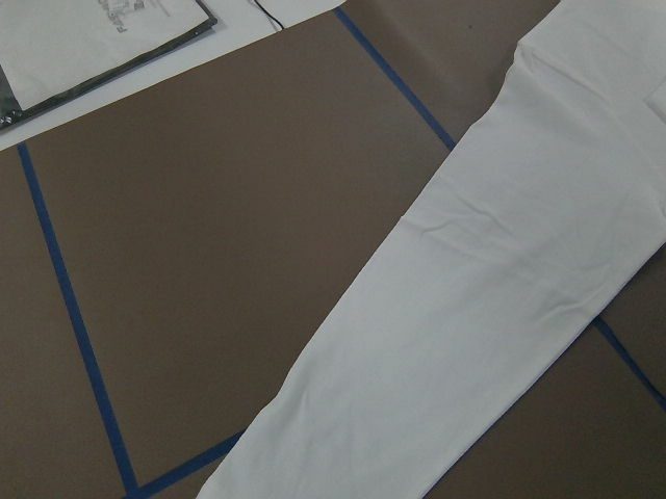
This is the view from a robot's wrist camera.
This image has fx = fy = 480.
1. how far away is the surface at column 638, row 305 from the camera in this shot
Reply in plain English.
Its depth is about 41.8 cm.
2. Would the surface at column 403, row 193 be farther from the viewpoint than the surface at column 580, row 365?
yep
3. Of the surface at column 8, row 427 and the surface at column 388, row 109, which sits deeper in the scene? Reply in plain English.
Probably the surface at column 388, row 109.
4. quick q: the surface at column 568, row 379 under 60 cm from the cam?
yep
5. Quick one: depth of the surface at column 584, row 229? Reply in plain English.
45.1 cm or so.
